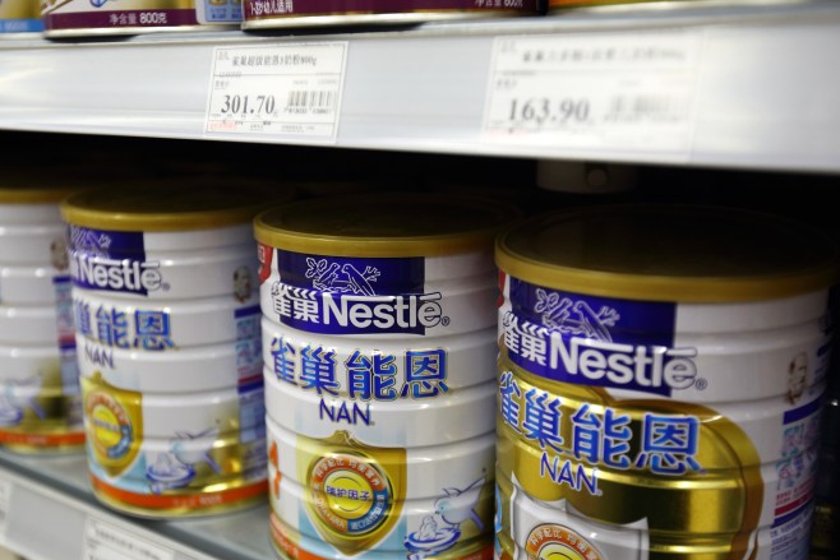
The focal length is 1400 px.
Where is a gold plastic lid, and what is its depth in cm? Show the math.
Location: (383, 226)
Edges: (253, 228), (516, 216)
Span in pixels = √((516 - 253)² + (228 - 216)²) = 263 px
True span ≈ 12.2 cm
Distance from the camera = focal length × true span / span in pixels = 1400 × 12.2 / 263 = 64.9 cm
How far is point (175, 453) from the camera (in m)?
0.720
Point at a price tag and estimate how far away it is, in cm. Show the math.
Location: (595, 92)
Edges: (488, 95), (695, 89)
Span in pixels = √((695 - 488)² + (95 - 89)²) = 207 px
True span ≈ 7.3 cm
Distance from the camera = focal length × true span / span in pixels = 1400 × 7.3 / 207 = 49.4 cm
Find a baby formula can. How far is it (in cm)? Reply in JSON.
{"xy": [381, 388], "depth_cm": 61.8}
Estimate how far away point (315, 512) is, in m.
0.652
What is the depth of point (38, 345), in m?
0.811
